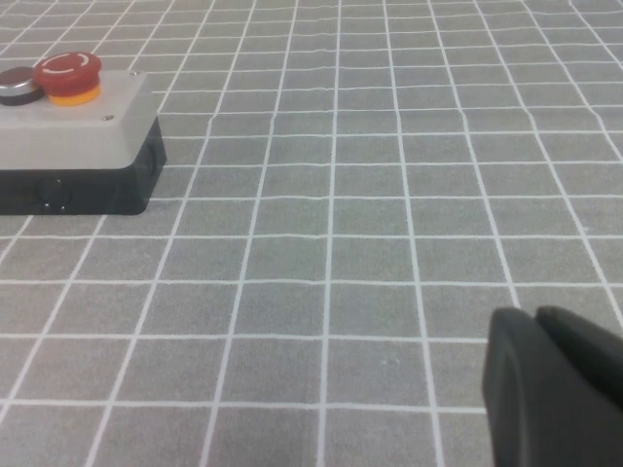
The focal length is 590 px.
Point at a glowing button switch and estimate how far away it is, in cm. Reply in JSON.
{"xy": [68, 77], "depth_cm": 34.0}
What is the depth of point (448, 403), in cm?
26.2
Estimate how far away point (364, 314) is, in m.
0.304
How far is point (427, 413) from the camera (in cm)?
25.8
